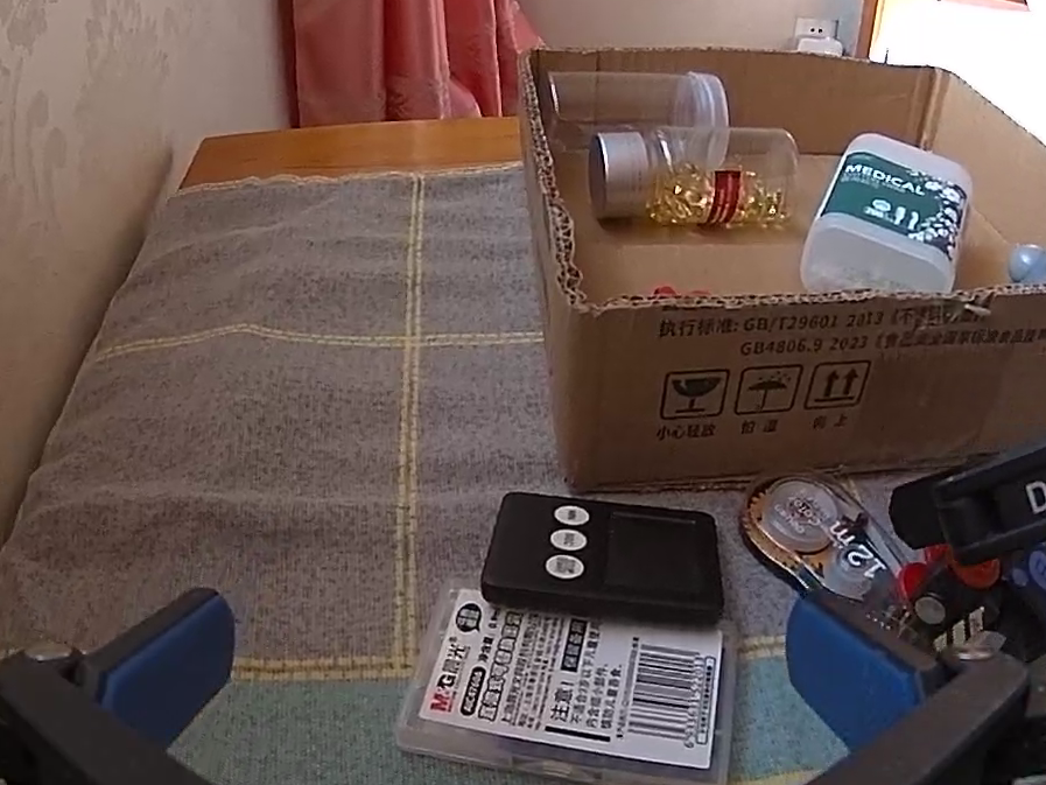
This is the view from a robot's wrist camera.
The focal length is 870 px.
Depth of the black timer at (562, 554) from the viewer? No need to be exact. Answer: Around 10 inches.
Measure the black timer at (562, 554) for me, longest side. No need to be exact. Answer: Around 3 inches.
